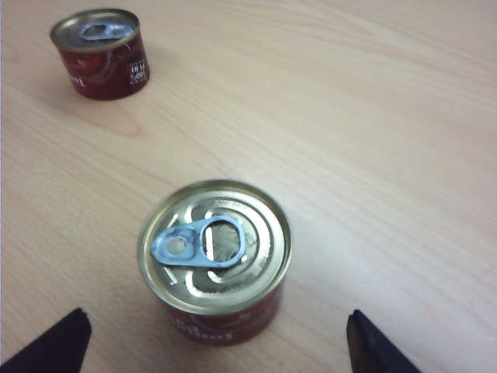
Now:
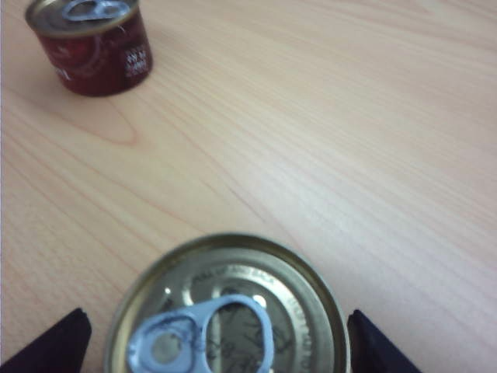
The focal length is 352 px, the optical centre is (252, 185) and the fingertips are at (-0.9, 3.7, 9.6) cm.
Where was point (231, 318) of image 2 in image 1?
[218, 229]
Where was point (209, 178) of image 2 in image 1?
[199, 159]
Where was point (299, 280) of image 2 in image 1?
[263, 208]
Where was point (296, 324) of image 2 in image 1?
[260, 231]
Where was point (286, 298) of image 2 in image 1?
[254, 218]
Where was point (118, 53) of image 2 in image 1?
[124, 65]
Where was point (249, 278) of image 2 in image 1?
[230, 207]
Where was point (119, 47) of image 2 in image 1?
[125, 61]
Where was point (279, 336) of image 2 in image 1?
[250, 238]
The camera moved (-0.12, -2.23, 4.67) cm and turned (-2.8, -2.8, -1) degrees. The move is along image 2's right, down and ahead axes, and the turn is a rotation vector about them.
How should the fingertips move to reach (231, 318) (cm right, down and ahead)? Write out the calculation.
Match in image 1: (218, 229)
Lens distortion: small
Corrected for the turn = (218, 229) rotated by (2.8, 2.8, 1) degrees = (235, 211)
Disparity in y = 211 − 318 = -107 px
Pixels from centre = 211 − 185 = 26 px
Depth = (focal length × move down − pixels from centre × move ahead) / disparity = (352 × (-2.23) − 26 × 4.67) / (-107) = (-784.96 − 121.42) / (-107) = -906.38 / (-107) = 8.5 cm
Right of the camera = (x − centre x) × depth / focal length = (231 − 252) × 8.5 / 352 = -0.5 cm
Down from the camera = (y − centre y) × depth / focal length = (318 − 185) × 8.5 / 352 = 3.2 cm
From the fingertips = (right, down, depth) − fingertips = (-0.5, 3.2, 8.5) − (-0.9, 3.7, 9.6) = (0.4, -0.5, -1.1) cm
Is that point where the fingertips would close? maybe
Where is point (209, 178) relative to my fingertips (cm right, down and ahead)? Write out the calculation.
Match in image 1: (199, 159)
Lens distortion: small
Corrected for the turn = (199, 159) rotated by (2.8, 2.8, 1) degrees = (217, 141)
Disparity in y = 141 − 178 = -37 px
Pixels from centre = 141 − 185 = -44 px
Depth = (focal length × move down − pixels from centre × move ahead) / disparity = (352 × (-2.23) − (-44) × 4.67) / (-37) = (-784.96 − (-205.48)) / (-37) = -579.48 / (-37) = 15.7 cm
Right of the camera = (x − centre x) × depth / focal length = (209 − 252) × 15.7 / 352 = -1.9 cm
Down from the camera = (y − centre y) × depth / focal length = (178 − 185) × 15.7 / 352 = -0.3 cm
From the fingertips = (right, down, depth) − fingertips = (-1.9, -0.3, 15.7) − (-0.9, 3.7, 9.6) = (-1.0, -4.0, 6.1) cm
Is that point where the fingertips would close? no
